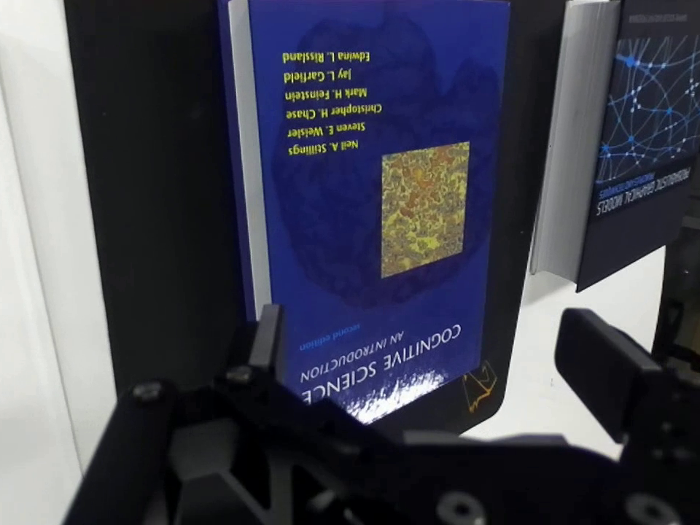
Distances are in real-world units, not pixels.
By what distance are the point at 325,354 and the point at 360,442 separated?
0.20 m

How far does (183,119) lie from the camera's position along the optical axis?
0.797ft

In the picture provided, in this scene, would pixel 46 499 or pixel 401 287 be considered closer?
pixel 46 499

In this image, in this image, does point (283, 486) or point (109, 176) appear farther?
point (109, 176)

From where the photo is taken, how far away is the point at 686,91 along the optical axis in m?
0.48

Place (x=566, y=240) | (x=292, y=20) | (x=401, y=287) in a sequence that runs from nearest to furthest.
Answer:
(x=292, y=20) < (x=401, y=287) < (x=566, y=240)

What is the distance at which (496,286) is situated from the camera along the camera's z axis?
0.45 m

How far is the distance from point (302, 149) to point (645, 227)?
16.28 inches

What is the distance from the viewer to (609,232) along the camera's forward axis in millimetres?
465

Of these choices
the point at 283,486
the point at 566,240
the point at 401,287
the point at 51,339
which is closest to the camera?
the point at 283,486

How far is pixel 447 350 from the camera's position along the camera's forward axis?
0.37 metres

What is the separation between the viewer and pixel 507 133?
396 millimetres

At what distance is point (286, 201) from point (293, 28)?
7.9cm

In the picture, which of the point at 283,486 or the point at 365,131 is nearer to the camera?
the point at 283,486

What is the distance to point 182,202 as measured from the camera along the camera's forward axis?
10.02 inches

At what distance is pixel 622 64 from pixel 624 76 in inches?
0.48

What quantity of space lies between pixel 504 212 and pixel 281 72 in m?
0.26

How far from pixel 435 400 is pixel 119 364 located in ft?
0.89

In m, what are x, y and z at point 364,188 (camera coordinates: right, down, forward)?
(0.008, -0.041, 0.275)

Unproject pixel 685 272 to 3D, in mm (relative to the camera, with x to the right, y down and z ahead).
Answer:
(1947, 57, 3024)

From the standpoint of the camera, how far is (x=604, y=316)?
0.64 m

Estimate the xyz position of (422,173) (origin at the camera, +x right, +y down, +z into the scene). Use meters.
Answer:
(0.043, -0.053, 0.300)

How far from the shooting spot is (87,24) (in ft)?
0.68
